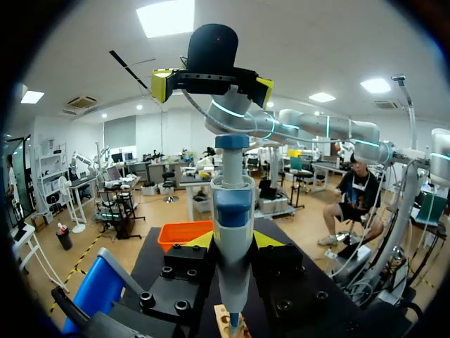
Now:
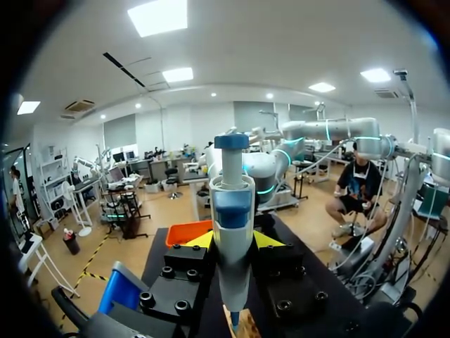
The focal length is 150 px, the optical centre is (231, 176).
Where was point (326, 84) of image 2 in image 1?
[326, 94]
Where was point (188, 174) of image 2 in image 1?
[185, 177]
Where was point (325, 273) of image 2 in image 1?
[322, 278]
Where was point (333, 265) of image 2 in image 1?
[329, 273]
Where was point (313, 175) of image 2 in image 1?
[311, 185]
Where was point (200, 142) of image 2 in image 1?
[198, 147]
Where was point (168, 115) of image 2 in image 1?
[168, 118]
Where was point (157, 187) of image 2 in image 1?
[154, 190]
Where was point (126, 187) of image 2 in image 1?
[122, 187]
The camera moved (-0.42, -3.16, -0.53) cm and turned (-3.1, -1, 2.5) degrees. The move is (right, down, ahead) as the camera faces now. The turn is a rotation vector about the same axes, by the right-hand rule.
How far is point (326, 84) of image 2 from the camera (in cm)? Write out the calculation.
In image 1: (326, 94)
Lens distortion: too large to triangulate
Estimated depth ≈ 276.8 cm
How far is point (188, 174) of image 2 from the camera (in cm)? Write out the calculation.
In image 1: (185, 177)
Lens distortion: small
Without the rotation = (185, 177) rotated by (3.1, 1, -2.5) degrees = (188, 171)
Shift in y = 171 - 174 = -3 px, too small to triangulate
Estimated depth ≈ 194.3 cm
